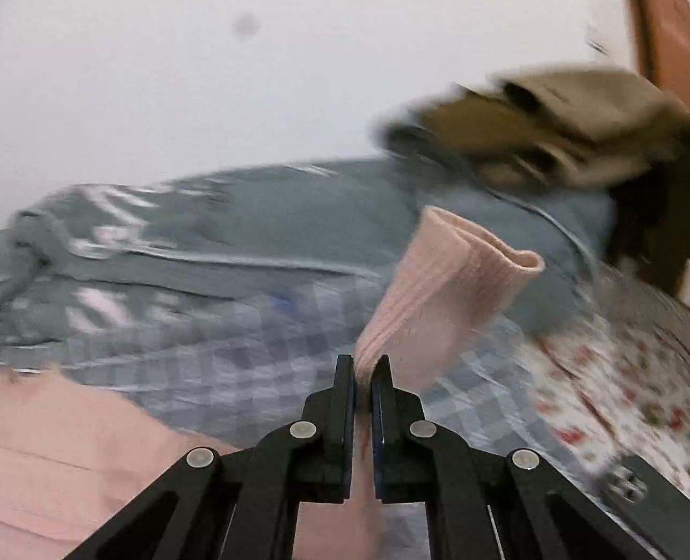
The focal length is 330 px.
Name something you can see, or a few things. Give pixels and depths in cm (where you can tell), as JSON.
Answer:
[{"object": "floral sheet", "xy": [624, 382], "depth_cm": 27.9}, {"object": "dark phone", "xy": [651, 511]}]

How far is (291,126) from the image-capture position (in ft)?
2.177

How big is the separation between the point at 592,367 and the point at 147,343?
537mm

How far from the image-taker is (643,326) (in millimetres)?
355

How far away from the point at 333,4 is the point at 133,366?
79.8 cm

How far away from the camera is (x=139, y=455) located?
213 millimetres

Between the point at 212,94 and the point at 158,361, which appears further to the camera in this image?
the point at 212,94

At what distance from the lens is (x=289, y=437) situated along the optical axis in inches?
2.86

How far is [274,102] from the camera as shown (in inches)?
25.12

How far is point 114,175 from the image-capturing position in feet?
2.091

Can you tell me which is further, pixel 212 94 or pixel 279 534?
pixel 212 94

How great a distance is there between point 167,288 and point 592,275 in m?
0.579

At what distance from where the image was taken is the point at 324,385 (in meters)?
0.323

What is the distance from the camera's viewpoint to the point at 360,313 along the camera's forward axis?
13.46 inches

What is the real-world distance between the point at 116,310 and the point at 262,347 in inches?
8.09

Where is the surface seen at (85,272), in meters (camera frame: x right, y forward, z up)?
(-0.355, 0.351, 0.010)

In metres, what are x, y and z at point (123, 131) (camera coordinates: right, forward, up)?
(-0.531, 0.600, 0.351)

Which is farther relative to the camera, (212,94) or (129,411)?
(212,94)
